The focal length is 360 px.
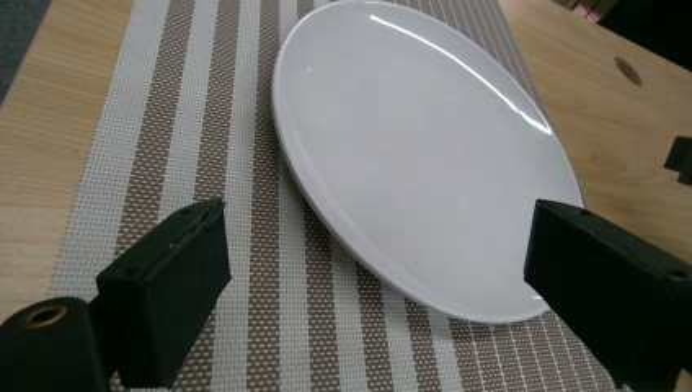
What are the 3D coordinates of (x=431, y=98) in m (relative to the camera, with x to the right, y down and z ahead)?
(0.056, -0.064, 0.231)

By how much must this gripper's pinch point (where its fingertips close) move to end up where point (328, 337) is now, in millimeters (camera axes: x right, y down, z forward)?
(-16, 46, 20)

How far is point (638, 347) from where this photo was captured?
0.07 metres

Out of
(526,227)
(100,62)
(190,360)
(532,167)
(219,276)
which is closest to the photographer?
(219,276)

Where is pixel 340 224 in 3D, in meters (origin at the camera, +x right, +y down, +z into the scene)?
(-0.002, 0.011, 0.140)

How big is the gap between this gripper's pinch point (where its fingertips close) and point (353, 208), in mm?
52

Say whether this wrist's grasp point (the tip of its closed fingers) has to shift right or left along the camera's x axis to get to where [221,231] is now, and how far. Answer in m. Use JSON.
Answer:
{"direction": "left", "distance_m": 0.041}

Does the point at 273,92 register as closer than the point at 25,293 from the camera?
No

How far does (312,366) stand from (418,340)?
4.8 centimetres

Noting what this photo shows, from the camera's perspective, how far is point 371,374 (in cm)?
13.4

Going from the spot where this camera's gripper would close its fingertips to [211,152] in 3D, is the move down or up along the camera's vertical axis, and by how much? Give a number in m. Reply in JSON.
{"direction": "up", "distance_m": 0.026}

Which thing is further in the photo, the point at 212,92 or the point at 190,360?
the point at 212,92

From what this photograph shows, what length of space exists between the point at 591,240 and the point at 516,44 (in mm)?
315

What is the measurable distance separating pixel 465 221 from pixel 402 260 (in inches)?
2.08

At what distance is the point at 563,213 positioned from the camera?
8.6 centimetres

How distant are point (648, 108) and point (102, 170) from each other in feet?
1.76

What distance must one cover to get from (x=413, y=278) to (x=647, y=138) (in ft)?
1.22

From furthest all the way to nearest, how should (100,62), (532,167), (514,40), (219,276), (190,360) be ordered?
(514,40) → (532,167) → (100,62) → (190,360) → (219,276)

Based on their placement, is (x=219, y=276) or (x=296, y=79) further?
(x=296, y=79)

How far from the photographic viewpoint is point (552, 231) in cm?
8.8

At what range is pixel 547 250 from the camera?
89mm

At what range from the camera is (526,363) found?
0.17 m

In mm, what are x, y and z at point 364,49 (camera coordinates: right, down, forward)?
(12, -93, 224)

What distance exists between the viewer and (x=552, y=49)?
0.36 metres

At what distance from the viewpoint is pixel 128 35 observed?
15.4 cm

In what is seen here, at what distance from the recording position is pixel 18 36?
0.442ft
